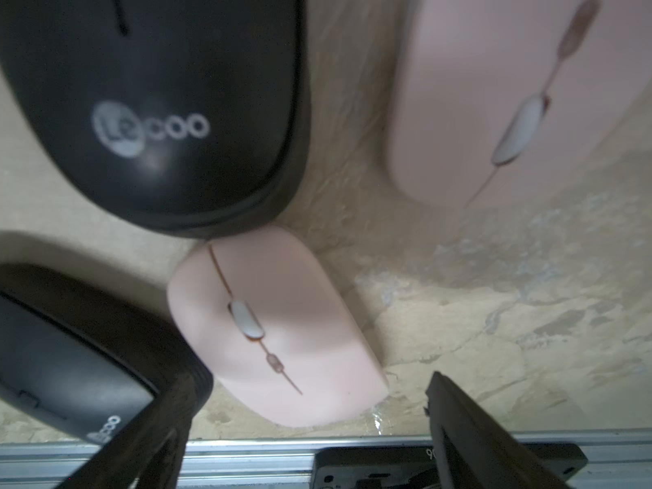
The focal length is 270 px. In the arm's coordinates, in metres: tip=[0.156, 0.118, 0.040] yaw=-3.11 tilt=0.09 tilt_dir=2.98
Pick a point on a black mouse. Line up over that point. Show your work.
Black mouse: pixel (78, 357)
Going straight down, the gripper lands at: (311, 379)
Gap right in the image ~ -0.078 m
Gap up in the image ~ 0.015 m
Image right, in the arm's axes = (cos(yaw), sin(yaw)) = (cos(-3.11), sin(-3.11)) = (-1.000, -0.032)
Image up, in the arm's axes = (-sin(yaw), cos(yaw)) = (0.032, -1.000)
Move = gap right * image right + gap up * image up = -0.078 * (-1.000, -0.032) + 0.015 * (0.032, -1.000) = (0.078, -0.013) m
Goal = tip + move = (0.156, 0.118) + (0.078, -0.013) = (0.234, 0.105) m
Distance to move = sqrt(0.078**2 + (-0.013)**2) = 0.079 m
Lined up before the move (within 0.02 m)? 0.079 >= 0.02, so no
